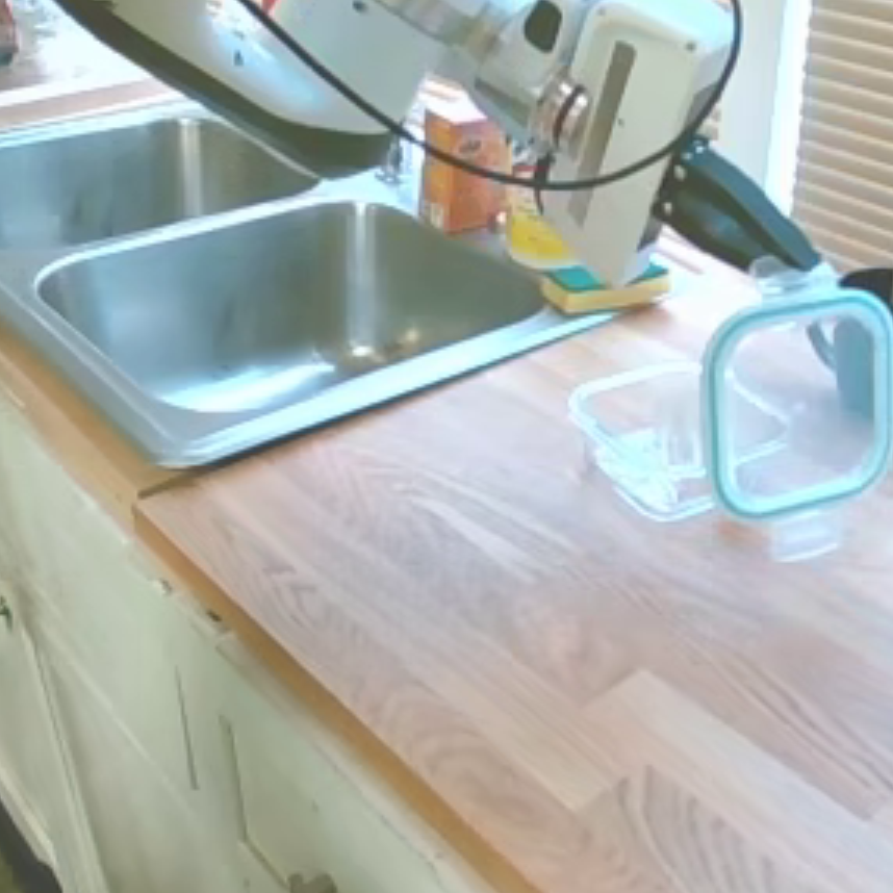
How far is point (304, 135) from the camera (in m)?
0.675
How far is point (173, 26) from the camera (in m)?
0.568
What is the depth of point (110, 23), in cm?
55.0
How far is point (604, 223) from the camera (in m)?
0.763
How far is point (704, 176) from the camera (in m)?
0.691
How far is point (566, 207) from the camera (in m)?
0.782
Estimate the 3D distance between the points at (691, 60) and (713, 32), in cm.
1.8
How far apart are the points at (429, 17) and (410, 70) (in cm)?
3.1
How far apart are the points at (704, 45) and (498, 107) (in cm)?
14.7
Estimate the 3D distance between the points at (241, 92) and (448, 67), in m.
0.168
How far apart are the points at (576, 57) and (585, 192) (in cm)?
9.8
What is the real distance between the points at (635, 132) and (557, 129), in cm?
5.3
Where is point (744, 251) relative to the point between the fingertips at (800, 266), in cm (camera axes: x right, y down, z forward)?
-3.0, -1.0, 0.8
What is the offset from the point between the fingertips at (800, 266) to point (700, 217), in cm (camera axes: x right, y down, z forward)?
-5.3, -3.1, 1.8
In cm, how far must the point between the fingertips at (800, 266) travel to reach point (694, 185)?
7.6
